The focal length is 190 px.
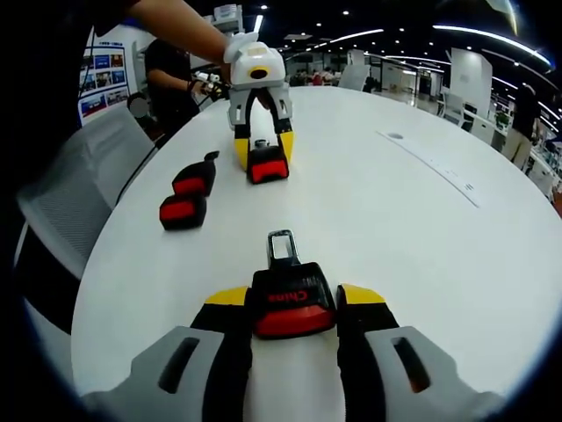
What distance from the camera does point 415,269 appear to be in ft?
0.404

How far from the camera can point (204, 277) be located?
13.7 cm

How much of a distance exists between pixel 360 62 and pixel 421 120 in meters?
6.117

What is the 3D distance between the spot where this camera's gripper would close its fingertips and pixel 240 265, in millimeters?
50

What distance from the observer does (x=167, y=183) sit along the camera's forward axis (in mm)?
275

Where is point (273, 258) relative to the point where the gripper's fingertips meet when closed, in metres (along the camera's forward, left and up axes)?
(0.011, 0.014, 0.023)

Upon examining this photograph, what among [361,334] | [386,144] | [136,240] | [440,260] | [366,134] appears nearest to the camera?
[361,334]

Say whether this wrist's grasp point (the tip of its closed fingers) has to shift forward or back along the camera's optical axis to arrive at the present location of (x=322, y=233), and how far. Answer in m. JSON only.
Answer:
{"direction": "forward", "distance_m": 0.042}

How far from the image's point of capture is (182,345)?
47mm

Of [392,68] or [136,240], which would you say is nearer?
[136,240]

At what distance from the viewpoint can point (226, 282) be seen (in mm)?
134

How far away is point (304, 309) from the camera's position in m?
0.090

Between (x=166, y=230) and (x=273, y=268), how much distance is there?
146mm

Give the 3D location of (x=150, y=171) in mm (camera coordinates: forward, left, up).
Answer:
(331, 307, 79)

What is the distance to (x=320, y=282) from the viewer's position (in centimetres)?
10.5

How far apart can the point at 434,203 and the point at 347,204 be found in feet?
0.399

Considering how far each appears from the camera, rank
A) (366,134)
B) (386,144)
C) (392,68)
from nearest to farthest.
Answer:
(386,144) < (366,134) < (392,68)

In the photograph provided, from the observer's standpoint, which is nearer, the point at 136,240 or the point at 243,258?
the point at 243,258

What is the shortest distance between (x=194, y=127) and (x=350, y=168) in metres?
0.603

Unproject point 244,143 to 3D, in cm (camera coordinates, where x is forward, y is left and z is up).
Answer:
(25.2, 6.1, 9.1)

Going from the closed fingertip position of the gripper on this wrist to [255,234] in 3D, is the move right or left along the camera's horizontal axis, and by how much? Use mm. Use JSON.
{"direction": "left", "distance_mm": 33}

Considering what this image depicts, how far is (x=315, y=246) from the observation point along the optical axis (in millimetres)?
156

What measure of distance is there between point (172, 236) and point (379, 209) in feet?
0.753

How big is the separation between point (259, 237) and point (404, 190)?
0.188 meters

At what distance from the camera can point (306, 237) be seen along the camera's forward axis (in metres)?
0.164

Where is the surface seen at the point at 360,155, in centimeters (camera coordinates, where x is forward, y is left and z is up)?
(28.9, -12.3, 8.7)

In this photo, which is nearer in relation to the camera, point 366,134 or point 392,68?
point 366,134
